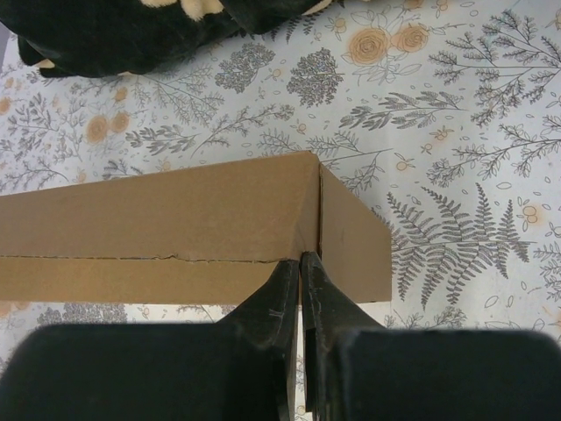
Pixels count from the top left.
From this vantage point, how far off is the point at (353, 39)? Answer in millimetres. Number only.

373

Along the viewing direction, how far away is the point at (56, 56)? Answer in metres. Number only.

0.454

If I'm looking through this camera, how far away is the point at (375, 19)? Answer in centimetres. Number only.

36.6

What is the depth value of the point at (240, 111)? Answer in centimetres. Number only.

41.5

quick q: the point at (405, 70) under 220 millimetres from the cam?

No.

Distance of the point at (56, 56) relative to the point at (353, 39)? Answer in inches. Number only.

13.5

